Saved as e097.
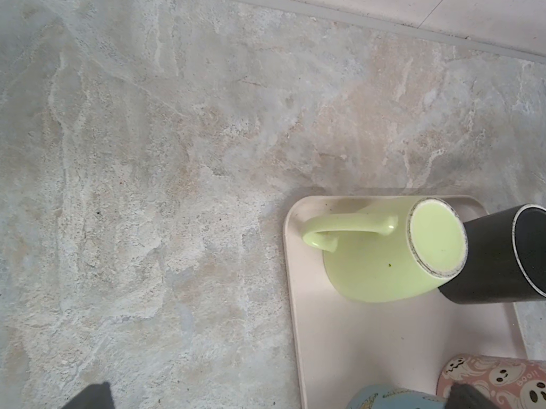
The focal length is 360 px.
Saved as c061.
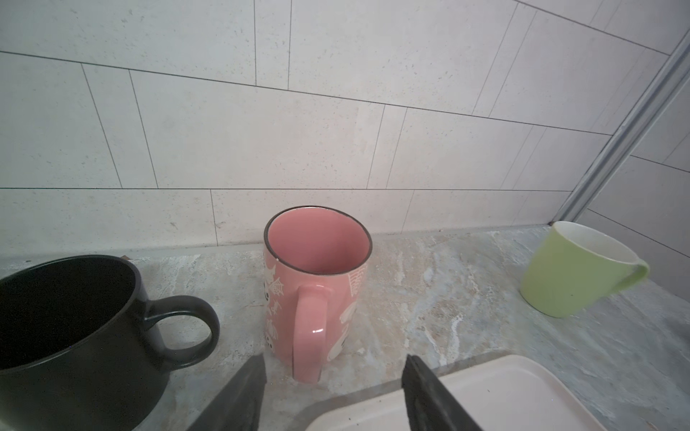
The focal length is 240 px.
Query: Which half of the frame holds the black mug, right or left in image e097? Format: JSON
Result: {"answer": "right"}
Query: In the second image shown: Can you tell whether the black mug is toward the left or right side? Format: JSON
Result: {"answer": "left"}
